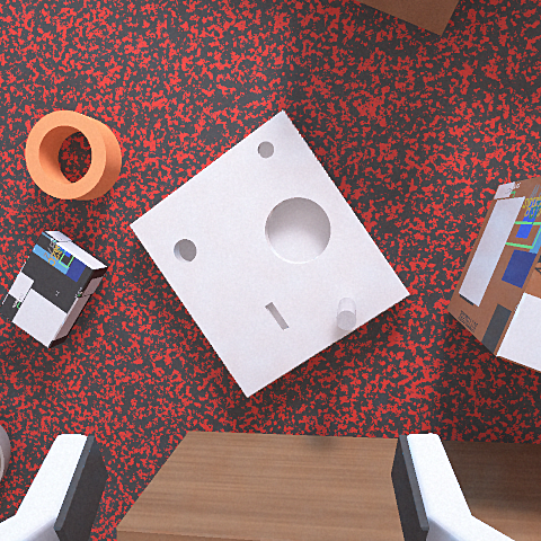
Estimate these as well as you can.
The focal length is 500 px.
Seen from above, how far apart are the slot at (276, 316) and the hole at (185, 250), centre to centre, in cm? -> 6.3
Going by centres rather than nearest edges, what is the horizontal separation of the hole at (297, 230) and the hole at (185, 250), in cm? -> 6.4
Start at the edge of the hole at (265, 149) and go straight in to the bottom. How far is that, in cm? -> 0.5
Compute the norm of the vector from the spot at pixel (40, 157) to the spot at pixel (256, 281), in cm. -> 14.0
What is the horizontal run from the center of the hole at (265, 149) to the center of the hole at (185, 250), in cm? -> 7.1
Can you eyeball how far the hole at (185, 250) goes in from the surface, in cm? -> 1.0
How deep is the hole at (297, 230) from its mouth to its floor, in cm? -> 1.0
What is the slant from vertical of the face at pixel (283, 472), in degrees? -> 0
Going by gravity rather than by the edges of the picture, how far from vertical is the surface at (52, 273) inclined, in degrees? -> 90
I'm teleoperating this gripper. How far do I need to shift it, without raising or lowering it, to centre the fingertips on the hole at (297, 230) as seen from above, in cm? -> 5.9
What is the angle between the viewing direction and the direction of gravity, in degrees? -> 11
